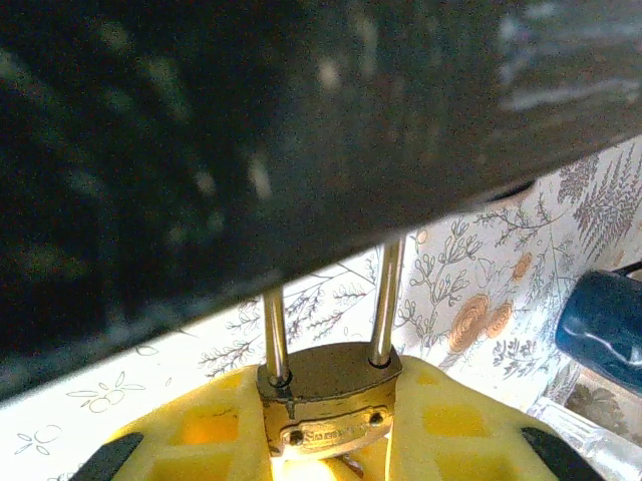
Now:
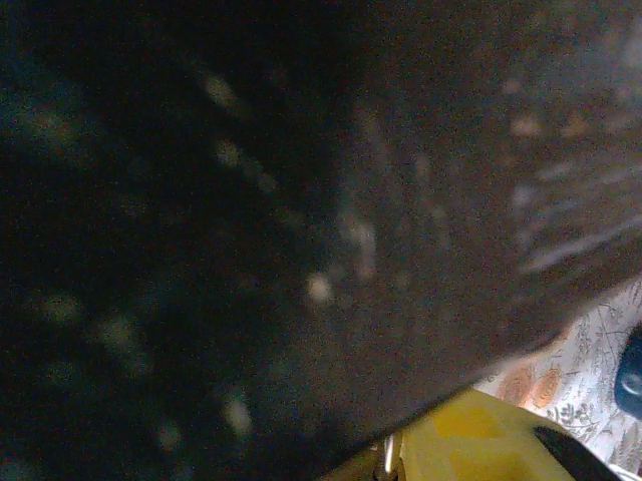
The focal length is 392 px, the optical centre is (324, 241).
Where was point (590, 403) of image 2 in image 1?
[534, 340]
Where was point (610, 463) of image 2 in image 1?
[542, 396]
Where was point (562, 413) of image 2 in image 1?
[509, 346]
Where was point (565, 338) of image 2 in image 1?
[521, 275]
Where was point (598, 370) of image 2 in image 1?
[545, 311]
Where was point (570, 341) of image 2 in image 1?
[525, 279]
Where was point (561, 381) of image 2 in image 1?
[512, 316]
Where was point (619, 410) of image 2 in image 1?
[557, 350]
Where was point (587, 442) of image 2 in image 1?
[526, 375]
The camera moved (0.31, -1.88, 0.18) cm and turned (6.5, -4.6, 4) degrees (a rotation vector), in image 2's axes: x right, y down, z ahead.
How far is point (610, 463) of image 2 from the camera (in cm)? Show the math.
Match in image 1: (542, 396)
Lens distortion: small
With the camera's turn undone = (542, 396) rotated by (-6.5, 4.6, -4) degrees = (612, 441)
Shift in y = 441 - 463 = -22 px
Pixels from centre = 441 - 241 = 200 px
Depth = (focal length * move down - pixels from centre * move ahead) / shift = (392 * (-1.88) - 200 * 0.18) / (-22) = (-736.96 - 36) / (-22) = -772.96 / (-22) = 35.1 cm
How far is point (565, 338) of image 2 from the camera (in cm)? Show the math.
Match in image 1: (521, 275)
Lens distortion: small
With the camera's turn undone = (521, 275) rotated by (-6.5, 4.6, -4) degrees = (569, 307)
Shift in y = 307 - 338 = -31 px
Pixels from centre = 307 - 241 = 66 px
Depth = (focal length * move down - pixels from centre * move ahead) / shift = (392 * (-1.88) - 66 * 0.18) / (-31) = (-736.96 - 11.88) / (-31) = -748.84 / (-31) = 24.2 cm
